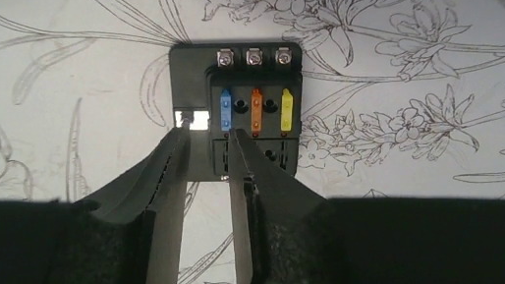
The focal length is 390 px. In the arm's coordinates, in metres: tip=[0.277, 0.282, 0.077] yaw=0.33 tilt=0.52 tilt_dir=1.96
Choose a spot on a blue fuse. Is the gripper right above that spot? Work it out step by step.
Blue fuse: pixel (225, 97)
Spot straight below the gripper: (207, 90)
Error right in the image: about 0.009 m
Error up in the image: about 0.000 m
Image right, in the arm's axes = (cos(yaw), sin(yaw)) = (cos(0.33), sin(0.33)) = (0.946, 0.324)
Image up, in the arm's axes = (-sin(yaw), cos(yaw)) = (-0.324, 0.946)
Move = error right * image right + error up * image up = 0.009 * (0.946, 0.324) + 0.000 * (-0.324, 0.946) = (0.009, 0.003) m
Goal = tip + move = (0.277, 0.282) + (0.009, 0.003) = (0.286, 0.285) m
Distance to move = sqrt(0.009^2 + 0.003^2) = 0.009 m
Lined up (within 0.02 m)? 0.009 < 0.02, so yes
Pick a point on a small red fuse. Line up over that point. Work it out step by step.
Small red fuse: pixel (255, 97)
Spot straight below the gripper: (207, 90)
Error right in the image: about 0.024 m
Error up in the image: about 0.000 m
Image right, in the arm's axes = (cos(yaw), sin(yaw)) = (cos(0.33), sin(0.33)) = (0.946, 0.324)
Image up, in the arm's axes = (-sin(yaw), cos(yaw)) = (-0.324, 0.946)
Move = error right * image right + error up * image up = 0.024 * (0.946, 0.324) + 0.000 * (-0.324, 0.946) = (0.023, 0.008) m
Goal = tip + move = (0.277, 0.282) + (0.023, 0.008) = (0.300, 0.290) m
Distance to move = sqrt(0.023^2 + 0.008^2) = 0.024 m
Lined up already (within 0.02 m)? 0.024 >= 0.02, so no
